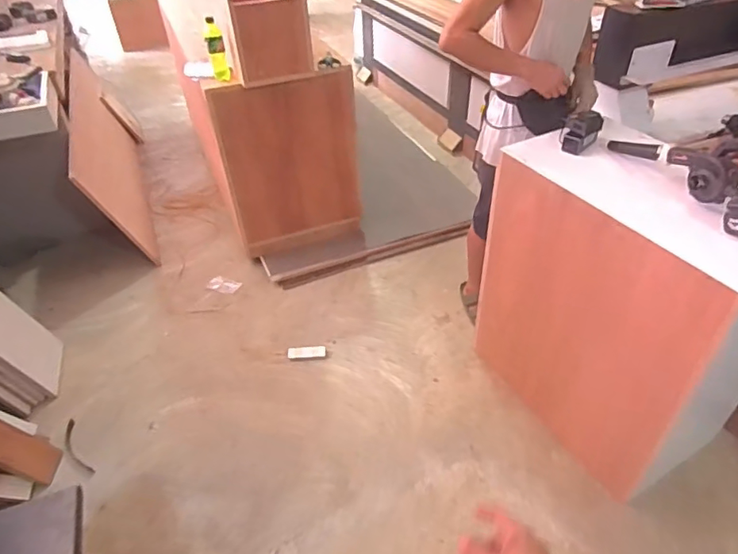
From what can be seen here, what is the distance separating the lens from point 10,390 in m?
1.832

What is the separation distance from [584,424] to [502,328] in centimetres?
41.5

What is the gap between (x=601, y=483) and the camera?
152.1 cm

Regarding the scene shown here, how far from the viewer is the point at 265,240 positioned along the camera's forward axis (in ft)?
8.262

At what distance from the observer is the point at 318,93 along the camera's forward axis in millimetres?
2089

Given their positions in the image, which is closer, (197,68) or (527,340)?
(527,340)

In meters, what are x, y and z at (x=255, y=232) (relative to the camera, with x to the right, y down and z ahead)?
(-0.534, -0.206, 2.481)

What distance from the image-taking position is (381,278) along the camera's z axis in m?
2.427

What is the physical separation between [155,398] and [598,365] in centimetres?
154.3

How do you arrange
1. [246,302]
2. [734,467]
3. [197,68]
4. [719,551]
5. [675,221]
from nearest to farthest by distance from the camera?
[675,221]
[719,551]
[734,467]
[197,68]
[246,302]

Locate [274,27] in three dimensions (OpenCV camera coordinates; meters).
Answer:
(-0.332, -0.883, 1.872)

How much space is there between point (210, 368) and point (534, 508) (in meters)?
1.271

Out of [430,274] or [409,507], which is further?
[430,274]

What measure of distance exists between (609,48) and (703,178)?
838 millimetres

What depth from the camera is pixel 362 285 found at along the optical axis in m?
2.397

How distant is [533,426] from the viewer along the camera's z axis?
173.9 centimetres

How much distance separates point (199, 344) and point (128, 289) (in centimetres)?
58.3

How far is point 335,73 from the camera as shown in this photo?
2.098 m

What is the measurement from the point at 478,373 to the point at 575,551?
0.673 m

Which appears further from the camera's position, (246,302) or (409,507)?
(246,302)

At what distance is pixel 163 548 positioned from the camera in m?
1.511

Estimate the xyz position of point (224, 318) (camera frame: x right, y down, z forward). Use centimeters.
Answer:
(-61.9, 18.2, 224.8)

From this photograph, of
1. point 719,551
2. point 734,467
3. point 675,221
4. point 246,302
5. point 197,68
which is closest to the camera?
point 675,221
